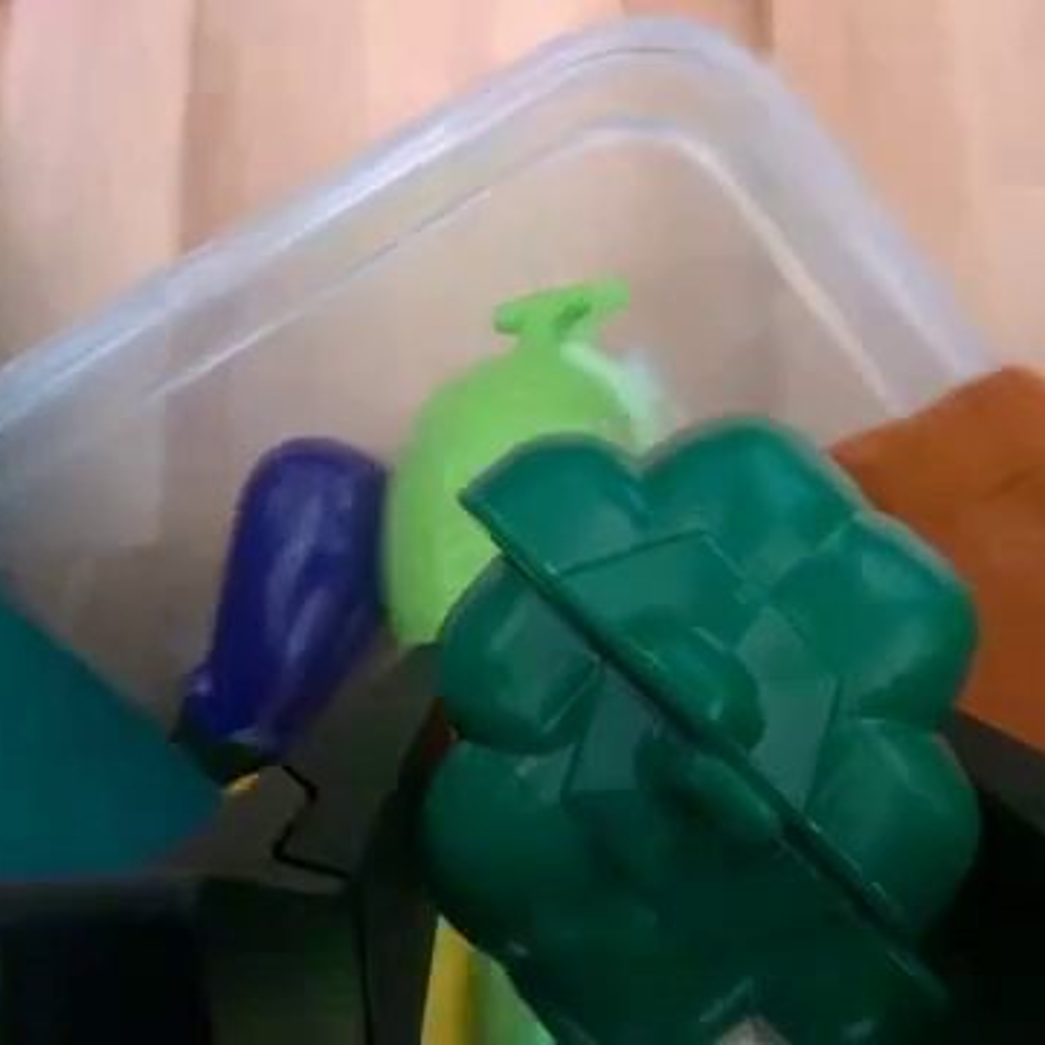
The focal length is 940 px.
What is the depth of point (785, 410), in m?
0.208
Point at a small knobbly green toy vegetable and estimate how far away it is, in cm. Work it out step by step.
Position in the image: (701, 802)
Endpoints: (460, 732), (936, 732)
Span in pixels = 936 − 460 = 476 px
Real span ≈ 3.5 cm
Depth = focal length × real span / span in pixels = 940 × 3.5 / 476 = 6.9 cm
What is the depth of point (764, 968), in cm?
6.7
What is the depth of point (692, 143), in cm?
15.2
